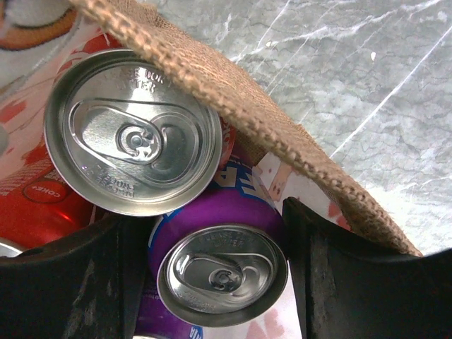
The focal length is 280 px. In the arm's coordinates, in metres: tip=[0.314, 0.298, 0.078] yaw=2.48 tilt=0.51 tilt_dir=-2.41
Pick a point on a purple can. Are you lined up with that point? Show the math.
Purple can: pixel (156, 323)
Spot straight below the gripper: (225, 198)
Error right in the image ≈ -0.035 m
Error up in the image ≈ -0.040 m
Image right, in the arm's axes = (cos(yaw), sin(yaw)) = (cos(2.48), sin(2.48)) = (-0.789, 0.614)
Image up, in the arm's axes = (-sin(yaw), cos(yaw)) = (-0.614, -0.789)
Move = error right × image right + error up × image up = -0.035 × (-0.789, 0.614) + (-0.040) × (-0.614, -0.789) = (0.052, 0.010) m
New position = tip + move = (0.314, 0.298) + (0.052, 0.010) = (0.366, 0.308) m
Distance to move = √(0.052² + 0.010²) = 0.053 m
Lined up (within 0.02 m)? 0.053 ≥ 0.02, so no
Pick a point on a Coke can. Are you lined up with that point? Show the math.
Coke can: pixel (135, 145)
Spot straight below the gripper: (225, 198)
Error right in the image ≈ -0.031 m
Error up in the image ≈ 0.045 m
Image right, in the arm's axes = (cos(yaw), sin(yaw)) = (cos(2.48), sin(2.48)) = (-0.789, 0.614)
Image up, in the arm's axes = (-sin(yaw), cos(yaw)) = (-0.614, -0.789)
Move = error right × image right + error up × image up = -0.031 × (-0.789, 0.614) + 0.045 × (-0.614, -0.789) = (-0.003, -0.055) m
New position = tip + move = (0.314, 0.298) + (-0.003, -0.055) = (0.311, 0.243) m
Distance to move = √((-0.003)² + (-0.055)²) = 0.055 m
Lined up (within 0.02 m)? 0.055 ≥ 0.02, so no
